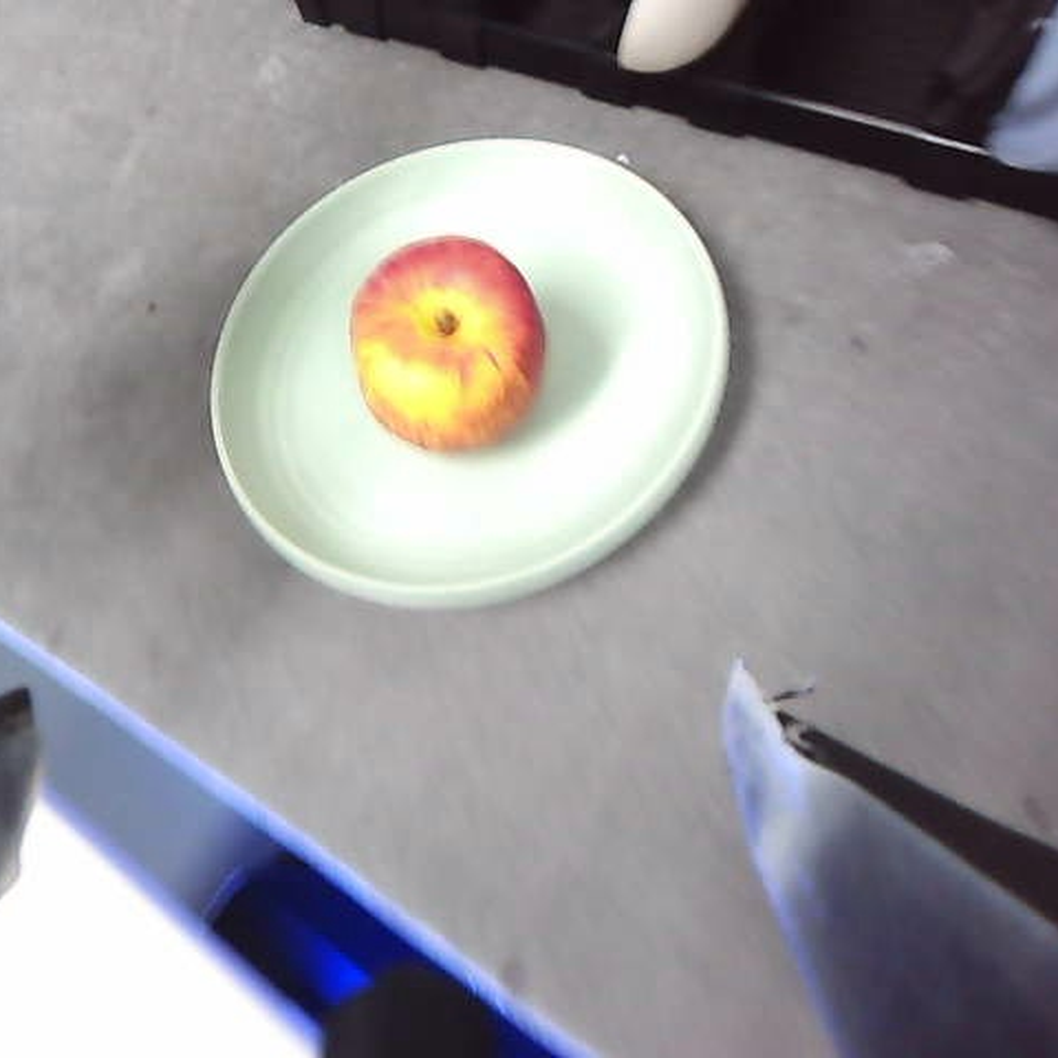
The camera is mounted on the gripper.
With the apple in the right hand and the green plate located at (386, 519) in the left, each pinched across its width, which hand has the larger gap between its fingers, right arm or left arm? left arm
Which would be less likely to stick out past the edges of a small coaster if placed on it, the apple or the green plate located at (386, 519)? the apple
